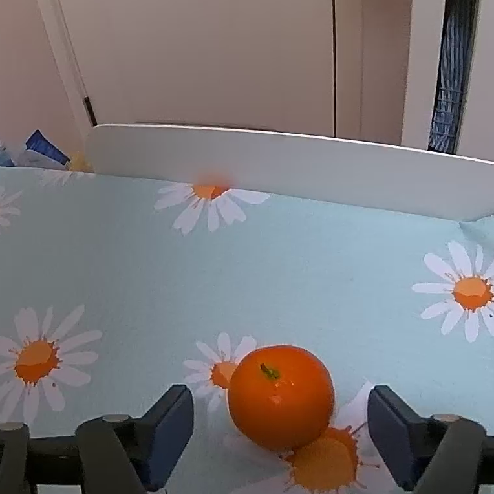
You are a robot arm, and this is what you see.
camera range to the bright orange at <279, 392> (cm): 15.4
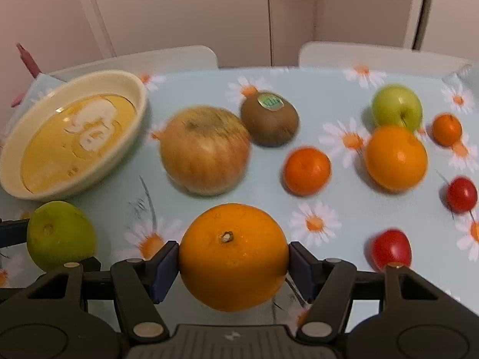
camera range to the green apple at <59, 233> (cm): 16.0
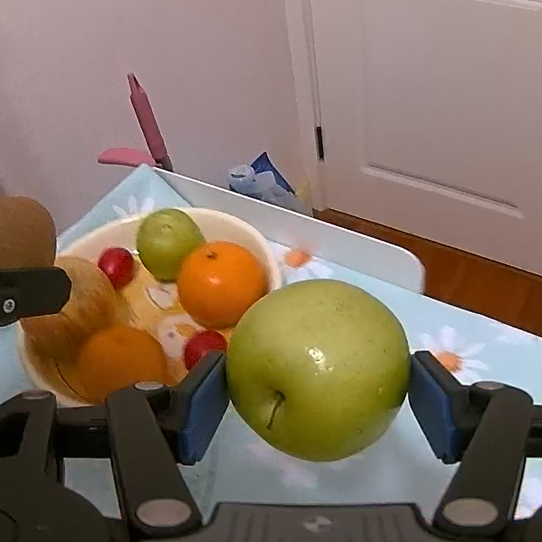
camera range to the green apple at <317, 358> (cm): 12.0
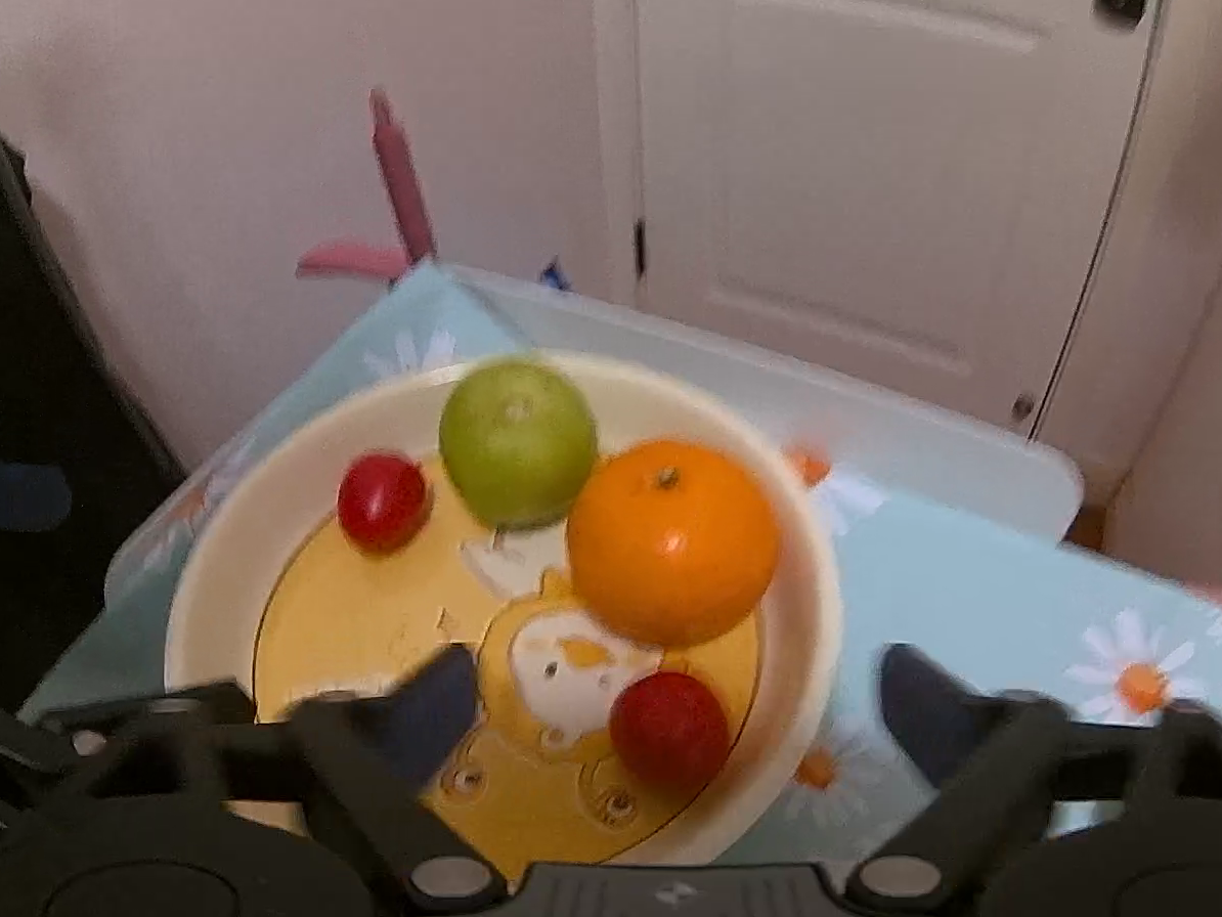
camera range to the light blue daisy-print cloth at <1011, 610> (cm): 23.8
